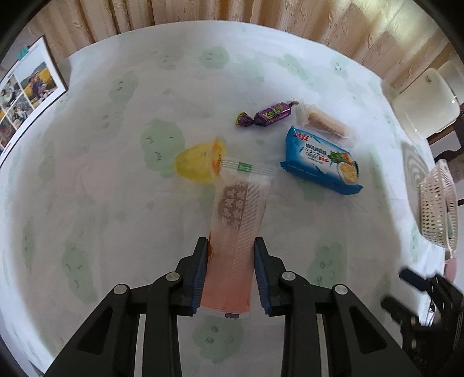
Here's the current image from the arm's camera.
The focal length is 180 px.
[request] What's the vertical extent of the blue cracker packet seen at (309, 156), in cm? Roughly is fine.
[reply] 2 cm
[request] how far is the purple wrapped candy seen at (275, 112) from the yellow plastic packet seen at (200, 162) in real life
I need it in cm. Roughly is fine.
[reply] 10 cm
